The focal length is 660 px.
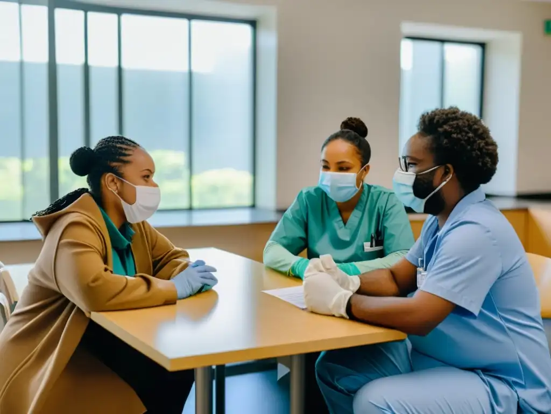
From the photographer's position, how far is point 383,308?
1.65 m

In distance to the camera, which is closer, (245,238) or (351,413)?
(351,413)

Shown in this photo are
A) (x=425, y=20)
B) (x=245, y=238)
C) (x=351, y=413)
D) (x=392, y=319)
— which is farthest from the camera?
(x=425, y=20)

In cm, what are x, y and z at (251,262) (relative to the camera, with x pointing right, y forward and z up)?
(-10, 264, -22)

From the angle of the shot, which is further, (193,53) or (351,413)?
(193,53)

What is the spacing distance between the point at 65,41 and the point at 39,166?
0.79 meters

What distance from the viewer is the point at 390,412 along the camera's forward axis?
161 cm

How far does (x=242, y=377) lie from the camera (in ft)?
10.7

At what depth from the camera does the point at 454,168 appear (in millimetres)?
1799

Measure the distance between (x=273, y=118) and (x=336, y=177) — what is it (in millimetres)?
1990

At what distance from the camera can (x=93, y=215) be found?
1883 millimetres

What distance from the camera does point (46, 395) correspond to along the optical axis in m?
1.70

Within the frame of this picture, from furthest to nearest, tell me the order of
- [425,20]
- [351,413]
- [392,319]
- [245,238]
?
[425,20], [245,238], [351,413], [392,319]

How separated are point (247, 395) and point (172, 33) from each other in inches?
100

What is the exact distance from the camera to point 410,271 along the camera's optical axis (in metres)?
2.05

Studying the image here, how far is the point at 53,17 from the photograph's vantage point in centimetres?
395

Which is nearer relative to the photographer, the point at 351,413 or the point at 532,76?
the point at 351,413

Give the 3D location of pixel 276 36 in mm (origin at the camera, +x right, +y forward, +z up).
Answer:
(9, 4434, 1148)

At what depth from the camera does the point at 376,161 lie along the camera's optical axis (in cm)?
480

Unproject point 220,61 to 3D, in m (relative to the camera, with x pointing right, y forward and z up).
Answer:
(-0.39, 4.61, 1.02)

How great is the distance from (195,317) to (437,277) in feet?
2.09

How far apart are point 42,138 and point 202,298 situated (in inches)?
95.7

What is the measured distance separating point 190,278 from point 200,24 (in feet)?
9.66
